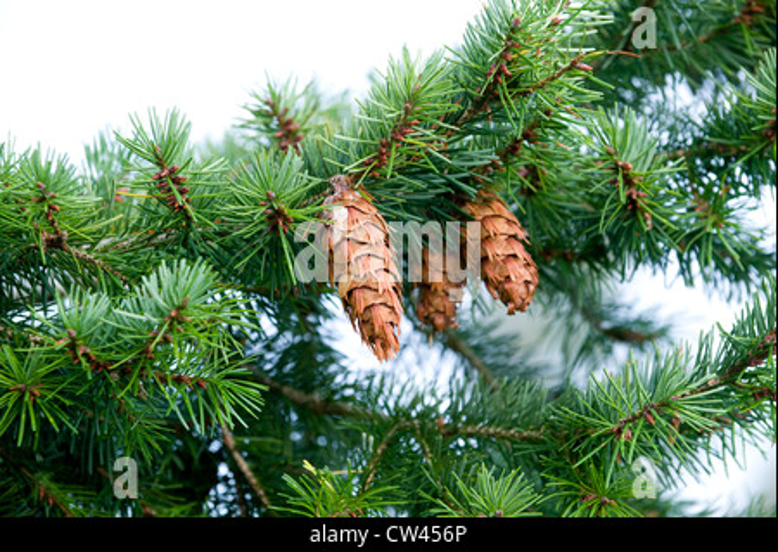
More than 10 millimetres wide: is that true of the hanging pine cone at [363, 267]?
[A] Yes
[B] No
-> [A] Yes
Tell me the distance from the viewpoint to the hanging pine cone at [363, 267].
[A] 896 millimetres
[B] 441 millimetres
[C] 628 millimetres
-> [B] 441 millimetres
